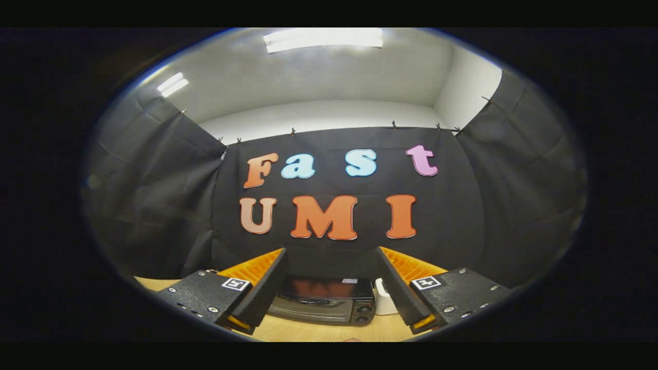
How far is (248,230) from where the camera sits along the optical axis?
2.357 feet

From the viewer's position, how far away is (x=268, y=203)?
2.487 ft

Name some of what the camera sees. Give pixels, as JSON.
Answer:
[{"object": "dark toaster oven", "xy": [324, 303]}, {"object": "wooden table", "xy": [308, 331]}]

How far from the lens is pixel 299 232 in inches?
29.26

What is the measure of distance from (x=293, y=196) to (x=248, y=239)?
433mm

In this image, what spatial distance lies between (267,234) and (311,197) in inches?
14.16

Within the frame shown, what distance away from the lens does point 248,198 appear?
2.460 ft

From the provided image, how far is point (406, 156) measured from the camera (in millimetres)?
752

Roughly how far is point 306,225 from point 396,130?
875 mm

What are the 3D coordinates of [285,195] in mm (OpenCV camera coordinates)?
(-269, 3, 770)

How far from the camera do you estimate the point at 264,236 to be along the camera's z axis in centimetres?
73.0

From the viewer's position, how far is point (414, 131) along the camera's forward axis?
763 millimetres

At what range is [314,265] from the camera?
716mm

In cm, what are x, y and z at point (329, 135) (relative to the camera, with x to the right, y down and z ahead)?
(-0.9, -40.2, 85.9)

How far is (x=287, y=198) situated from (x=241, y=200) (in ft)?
1.072
